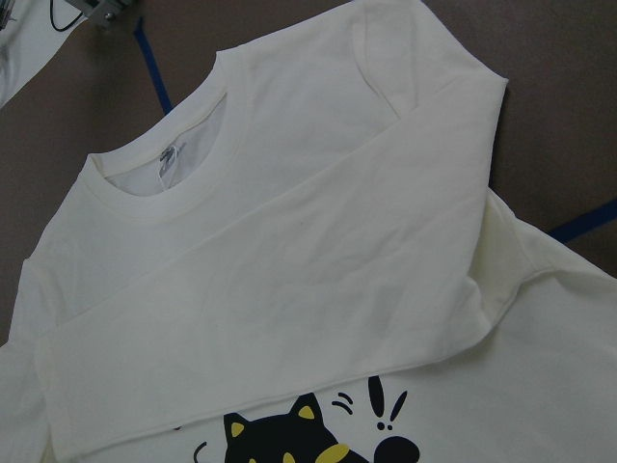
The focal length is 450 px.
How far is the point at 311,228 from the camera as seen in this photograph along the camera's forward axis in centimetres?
32.7

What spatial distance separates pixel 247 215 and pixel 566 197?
0.221m

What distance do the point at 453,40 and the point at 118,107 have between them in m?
0.313

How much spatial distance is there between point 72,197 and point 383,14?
339 millimetres

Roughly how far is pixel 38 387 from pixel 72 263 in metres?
0.126

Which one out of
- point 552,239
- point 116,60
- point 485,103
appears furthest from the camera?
point 116,60

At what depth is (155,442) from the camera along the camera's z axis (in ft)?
1.203

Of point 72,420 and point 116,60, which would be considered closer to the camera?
point 72,420

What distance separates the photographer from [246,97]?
0.369m

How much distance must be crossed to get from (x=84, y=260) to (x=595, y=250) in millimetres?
418

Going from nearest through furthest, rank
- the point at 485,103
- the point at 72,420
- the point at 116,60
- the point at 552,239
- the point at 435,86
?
the point at 552,239
the point at 485,103
the point at 435,86
the point at 72,420
the point at 116,60

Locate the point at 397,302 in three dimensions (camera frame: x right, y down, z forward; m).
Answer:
(0.057, 0.047, 0.289)

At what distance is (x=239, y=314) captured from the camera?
345mm

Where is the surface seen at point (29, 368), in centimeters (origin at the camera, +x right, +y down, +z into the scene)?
(-28.0, 13.9, 44.4)

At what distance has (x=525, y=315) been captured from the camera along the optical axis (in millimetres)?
255

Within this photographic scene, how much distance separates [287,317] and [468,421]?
0.136 meters

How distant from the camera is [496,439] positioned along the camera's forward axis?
0.259 meters

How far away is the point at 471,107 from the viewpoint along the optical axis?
0.281 meters

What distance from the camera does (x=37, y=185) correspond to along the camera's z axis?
1.555 ft

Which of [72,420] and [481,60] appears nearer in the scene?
[481,60]

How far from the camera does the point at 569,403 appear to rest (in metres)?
0.244

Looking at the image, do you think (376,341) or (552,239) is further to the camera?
(376,341)

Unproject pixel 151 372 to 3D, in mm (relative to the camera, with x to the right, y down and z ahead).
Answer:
(-133, 120, 376)
